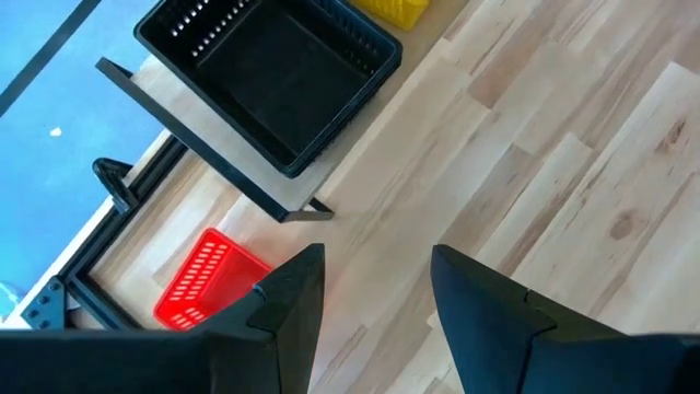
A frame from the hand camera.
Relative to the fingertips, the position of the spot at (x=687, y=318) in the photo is lower.
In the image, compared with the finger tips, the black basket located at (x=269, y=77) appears higher.
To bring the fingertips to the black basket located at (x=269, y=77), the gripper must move 7.7 cm to the left, 5.1 cm up and 20.2 cm forward.
